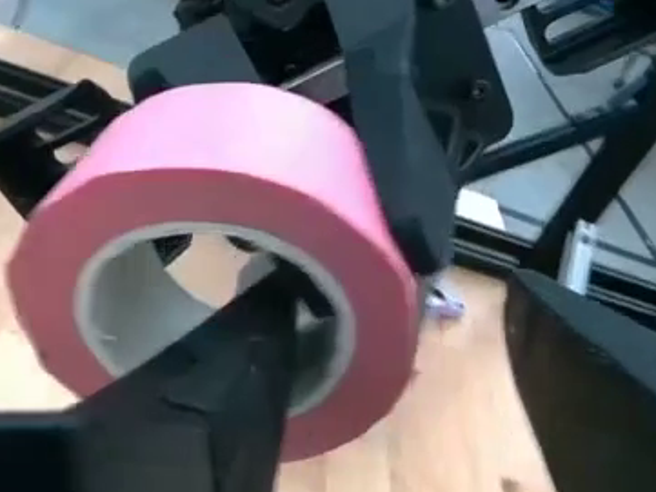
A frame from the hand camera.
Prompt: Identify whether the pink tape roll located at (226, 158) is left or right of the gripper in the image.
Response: left

